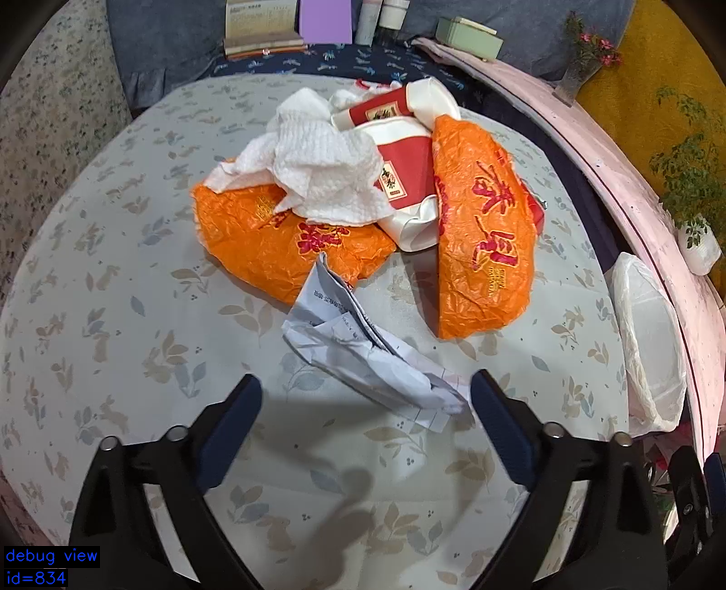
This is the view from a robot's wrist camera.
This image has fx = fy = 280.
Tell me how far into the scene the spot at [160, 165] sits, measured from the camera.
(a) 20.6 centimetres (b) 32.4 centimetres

a

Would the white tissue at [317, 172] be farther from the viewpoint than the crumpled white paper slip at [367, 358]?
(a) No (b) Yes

b

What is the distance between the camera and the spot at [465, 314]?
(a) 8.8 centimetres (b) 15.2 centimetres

b

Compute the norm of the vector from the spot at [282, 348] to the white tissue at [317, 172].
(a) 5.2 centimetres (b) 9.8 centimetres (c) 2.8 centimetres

b

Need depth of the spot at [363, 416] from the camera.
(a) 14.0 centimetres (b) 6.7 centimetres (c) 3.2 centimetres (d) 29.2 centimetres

a

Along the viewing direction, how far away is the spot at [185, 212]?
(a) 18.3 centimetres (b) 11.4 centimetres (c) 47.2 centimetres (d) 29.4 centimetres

a

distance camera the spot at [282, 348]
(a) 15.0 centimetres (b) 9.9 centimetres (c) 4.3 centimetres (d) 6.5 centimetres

a

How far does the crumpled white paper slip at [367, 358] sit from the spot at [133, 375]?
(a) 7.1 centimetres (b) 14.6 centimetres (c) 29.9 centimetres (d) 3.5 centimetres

b

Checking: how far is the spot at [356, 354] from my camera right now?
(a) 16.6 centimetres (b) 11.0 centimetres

b

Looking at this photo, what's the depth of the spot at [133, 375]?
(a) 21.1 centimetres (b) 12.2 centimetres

b

